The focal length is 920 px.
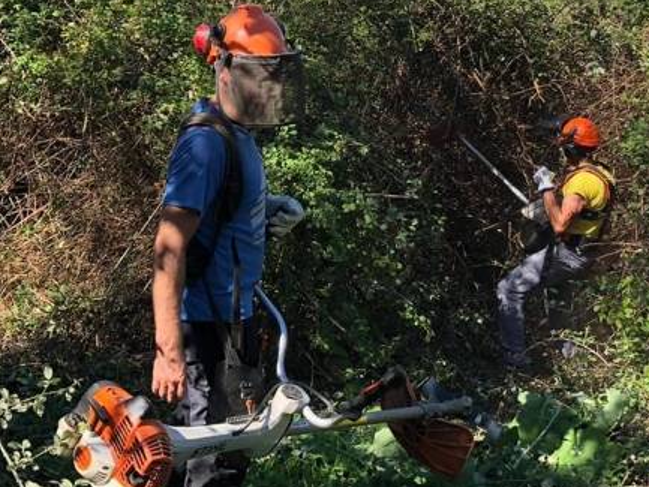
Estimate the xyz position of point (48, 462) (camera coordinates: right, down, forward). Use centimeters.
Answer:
(-96, 76, 319)

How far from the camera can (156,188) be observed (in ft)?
17.5

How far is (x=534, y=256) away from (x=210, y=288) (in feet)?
11.6

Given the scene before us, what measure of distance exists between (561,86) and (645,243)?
4.63ft

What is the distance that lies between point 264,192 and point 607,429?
6.19 feet

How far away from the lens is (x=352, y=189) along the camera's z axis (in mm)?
5153

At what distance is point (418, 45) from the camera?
247 inches

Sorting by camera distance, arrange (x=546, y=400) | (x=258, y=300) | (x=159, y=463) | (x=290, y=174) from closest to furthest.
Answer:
(x=159, y=463) → (x=258, y=300) → (x=546, y=400) → (x=290, y=174)

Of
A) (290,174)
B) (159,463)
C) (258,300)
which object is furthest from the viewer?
(290,174)

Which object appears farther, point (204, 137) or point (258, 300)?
point (258, 300)

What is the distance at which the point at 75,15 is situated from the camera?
5.71 metres

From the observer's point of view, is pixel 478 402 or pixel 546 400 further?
pixel 478 402

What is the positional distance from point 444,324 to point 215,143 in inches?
140

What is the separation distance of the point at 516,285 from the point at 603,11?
113 inches

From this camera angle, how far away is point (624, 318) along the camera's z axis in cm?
514

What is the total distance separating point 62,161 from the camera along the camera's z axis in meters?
5.53

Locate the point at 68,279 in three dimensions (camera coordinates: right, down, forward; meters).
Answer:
(-1.42, 0.20, 5.07)

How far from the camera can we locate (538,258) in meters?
5.97

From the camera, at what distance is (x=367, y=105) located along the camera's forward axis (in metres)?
6.10

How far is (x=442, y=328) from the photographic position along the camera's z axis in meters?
6.03

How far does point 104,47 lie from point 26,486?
3439mm

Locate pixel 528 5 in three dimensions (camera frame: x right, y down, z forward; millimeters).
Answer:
(1521, -1780, 6847)

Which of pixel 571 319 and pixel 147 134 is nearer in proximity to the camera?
pixel 147 134
